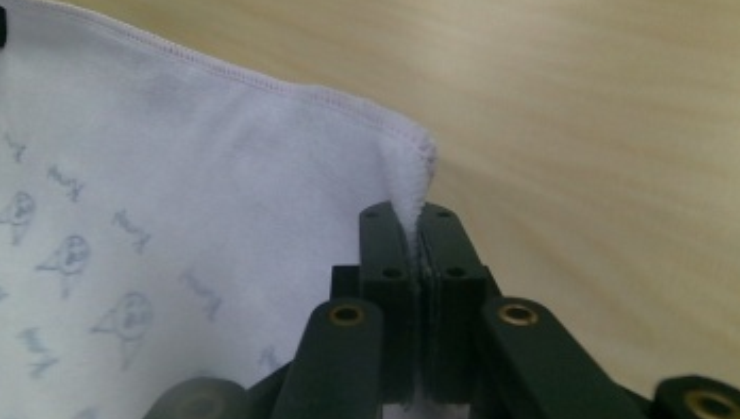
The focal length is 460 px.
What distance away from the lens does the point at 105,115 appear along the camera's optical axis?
0.21 meters

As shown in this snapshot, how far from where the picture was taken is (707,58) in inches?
9.70

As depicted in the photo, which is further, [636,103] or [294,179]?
[636,103]

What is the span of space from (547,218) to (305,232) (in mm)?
109

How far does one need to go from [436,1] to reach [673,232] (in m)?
0.23

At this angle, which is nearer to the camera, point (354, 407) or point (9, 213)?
point (354, 407)

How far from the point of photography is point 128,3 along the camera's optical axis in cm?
43.1

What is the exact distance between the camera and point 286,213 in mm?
168

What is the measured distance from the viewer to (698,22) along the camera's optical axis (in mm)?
266

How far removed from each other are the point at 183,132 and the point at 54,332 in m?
0.10

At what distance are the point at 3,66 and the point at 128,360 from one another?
176 mm

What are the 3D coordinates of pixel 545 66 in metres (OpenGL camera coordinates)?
(0.100, 0.082, -0.266)

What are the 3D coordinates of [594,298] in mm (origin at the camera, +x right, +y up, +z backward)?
(86, -34, -178)

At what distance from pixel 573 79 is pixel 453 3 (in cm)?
11.4

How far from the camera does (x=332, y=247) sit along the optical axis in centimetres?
15.5

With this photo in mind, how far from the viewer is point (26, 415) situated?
179 millimetres

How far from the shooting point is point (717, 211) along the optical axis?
191 mm

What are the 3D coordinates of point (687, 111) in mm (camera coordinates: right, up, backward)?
(155, 48, -226)

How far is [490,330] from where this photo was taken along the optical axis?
0.227ft

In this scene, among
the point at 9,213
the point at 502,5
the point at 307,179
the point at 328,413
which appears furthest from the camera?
the point at 502,5

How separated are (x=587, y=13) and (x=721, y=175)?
0.14m

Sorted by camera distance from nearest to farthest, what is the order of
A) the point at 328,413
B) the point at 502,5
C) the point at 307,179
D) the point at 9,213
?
1. the point at 328,413
2. the point at 307,179
3. the point at 9,213
4. the point at 502,5

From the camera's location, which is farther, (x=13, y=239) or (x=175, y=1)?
(x=175, y=1)
